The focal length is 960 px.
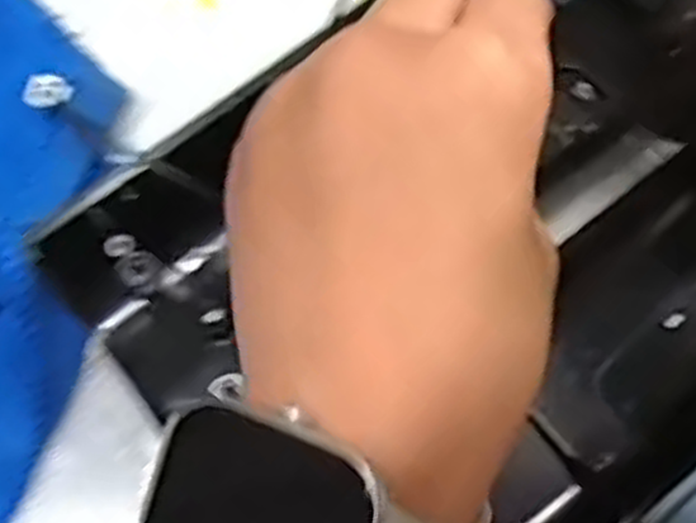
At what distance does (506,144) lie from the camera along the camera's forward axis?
17.5cm

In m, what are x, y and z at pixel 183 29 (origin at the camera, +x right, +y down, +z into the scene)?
(-0.049, -0.068, 0.283)

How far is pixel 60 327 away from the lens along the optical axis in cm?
25.0

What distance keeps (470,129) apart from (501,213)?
0.02 metres

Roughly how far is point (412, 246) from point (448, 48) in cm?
3.8

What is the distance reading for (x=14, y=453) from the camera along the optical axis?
9.74 inches

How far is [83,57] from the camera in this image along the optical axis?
0.27 metres

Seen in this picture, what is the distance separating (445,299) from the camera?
0.564 ft

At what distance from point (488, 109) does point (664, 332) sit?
0.408ft

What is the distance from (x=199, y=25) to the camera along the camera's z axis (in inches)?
11.19

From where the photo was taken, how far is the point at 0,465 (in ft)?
0.81

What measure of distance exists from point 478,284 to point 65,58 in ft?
0.51

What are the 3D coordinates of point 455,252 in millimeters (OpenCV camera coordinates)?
(19, -2, 173)

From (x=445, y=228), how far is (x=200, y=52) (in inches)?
5.36

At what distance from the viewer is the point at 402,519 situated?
0.16 metres

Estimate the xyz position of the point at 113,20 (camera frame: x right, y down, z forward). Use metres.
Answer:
(-0.069, -0.070, 0.280)

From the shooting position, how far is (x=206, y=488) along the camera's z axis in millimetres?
177

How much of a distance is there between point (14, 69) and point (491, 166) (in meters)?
0.15
